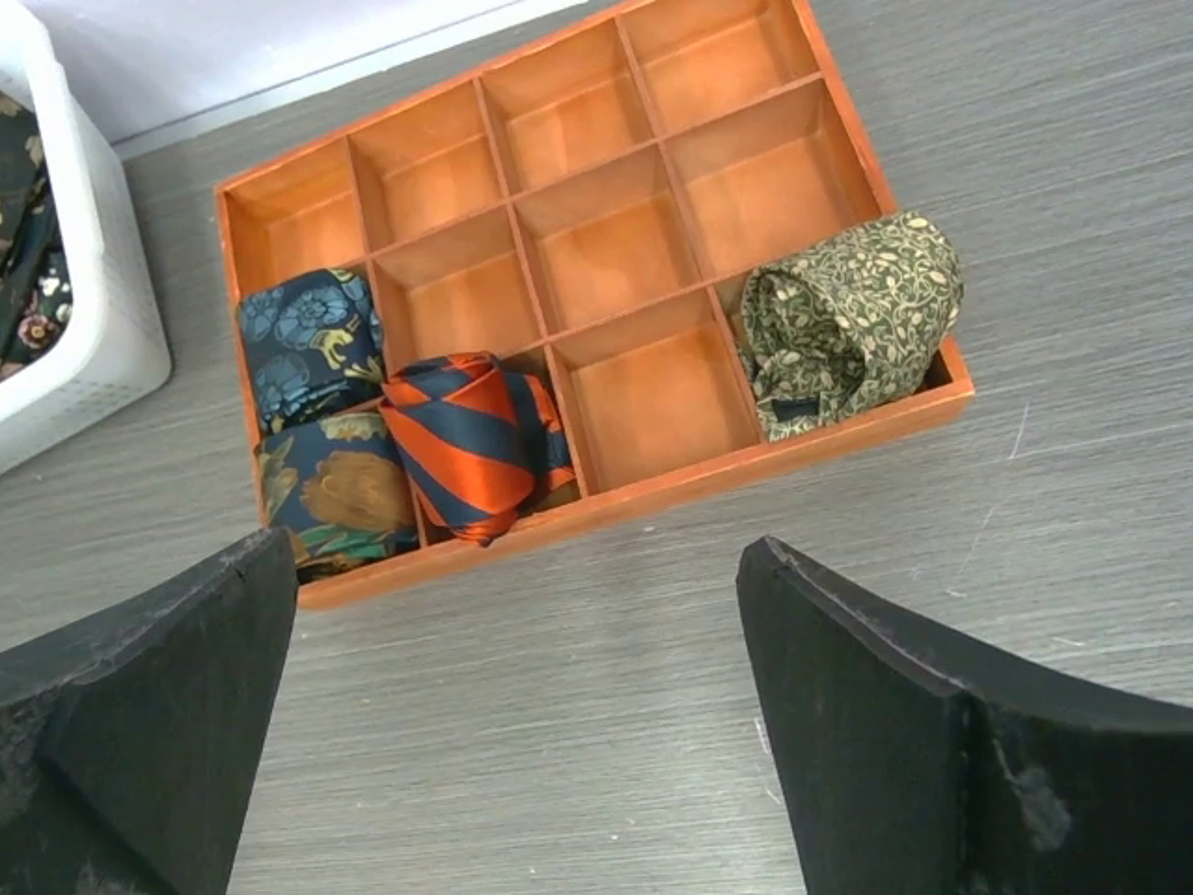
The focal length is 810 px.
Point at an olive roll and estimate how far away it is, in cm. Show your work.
Location: (845, 317)
Edge pixels: (745, 362), (963, 280)
Size in the image = sqrt((963 - 745)^2 + (362 - 280)^2) = 233 px
True size ≈ 10.0 cm
Distance from the camera = focal length * true size / size in the image = 810 * 10.0 / 233 = 34.8 cm
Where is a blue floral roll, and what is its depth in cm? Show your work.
Location: (310, 338)
Edge pixels: (289, 279), (330, 413)
Size in the image = sqrt((330 - 289)^2 + (413 - 279)^2) = 140 px
True size ≈ 7.5 cm
Distance from the camera = focal length * true size / size in the image = 810 * 7.5 / 140 = 43.4 cm
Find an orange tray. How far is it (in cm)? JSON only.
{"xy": [681, 481], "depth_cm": 36.4}
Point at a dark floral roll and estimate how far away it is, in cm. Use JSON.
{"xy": [342, 491], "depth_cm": 38.6}
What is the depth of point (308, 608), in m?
0.439
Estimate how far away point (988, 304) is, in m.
0.386
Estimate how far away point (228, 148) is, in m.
0.555
